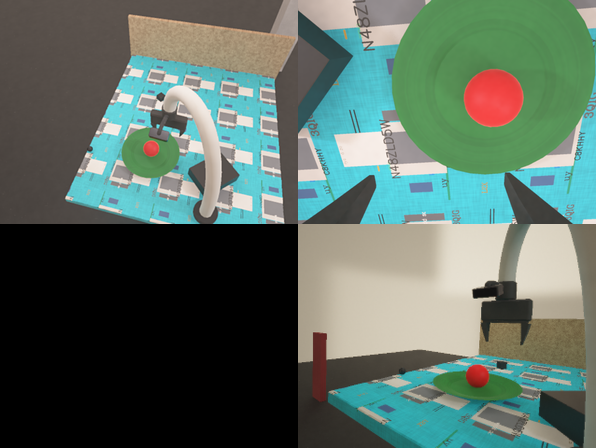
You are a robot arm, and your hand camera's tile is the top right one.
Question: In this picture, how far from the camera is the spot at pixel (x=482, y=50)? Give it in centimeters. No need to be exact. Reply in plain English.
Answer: The depth of the spot at pixel (x=482, y=50) is 23 centimeters.

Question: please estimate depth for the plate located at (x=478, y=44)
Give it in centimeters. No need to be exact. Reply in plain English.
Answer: Along the camera's viewing axis, the plate located at (x=478, y=44) is 23 centimeters out.

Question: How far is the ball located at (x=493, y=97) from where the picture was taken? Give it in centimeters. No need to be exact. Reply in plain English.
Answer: From the viewpoint of this photo, the ball located at (x=493, y=97) is 19 centimeters away.

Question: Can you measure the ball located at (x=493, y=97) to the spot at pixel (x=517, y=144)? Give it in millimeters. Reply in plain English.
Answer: The actual distance between the ball located at (x=493, y=97) and the spot at pixel (x=517, y=144) is close to 118 millimeters.

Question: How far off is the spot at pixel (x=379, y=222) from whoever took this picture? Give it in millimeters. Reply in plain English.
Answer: The estimated depth of the spot at pixel (x=379, y=222) from the camera is 345 millimeters.

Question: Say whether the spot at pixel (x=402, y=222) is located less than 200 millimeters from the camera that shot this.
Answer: No

